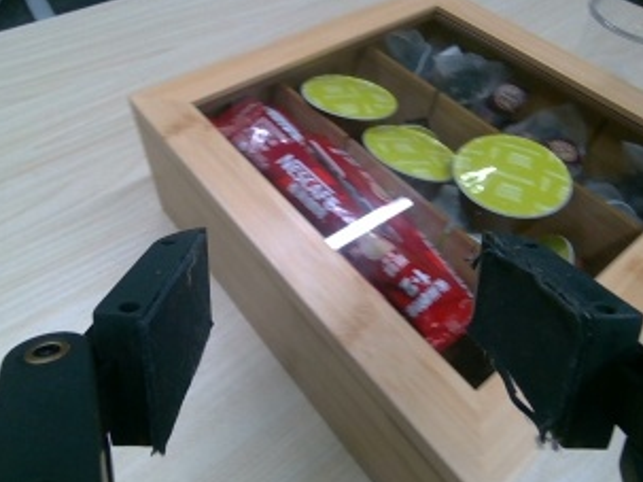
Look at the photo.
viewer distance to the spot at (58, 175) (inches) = 12.1
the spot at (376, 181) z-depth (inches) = 8.9
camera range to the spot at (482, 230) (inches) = 8.8
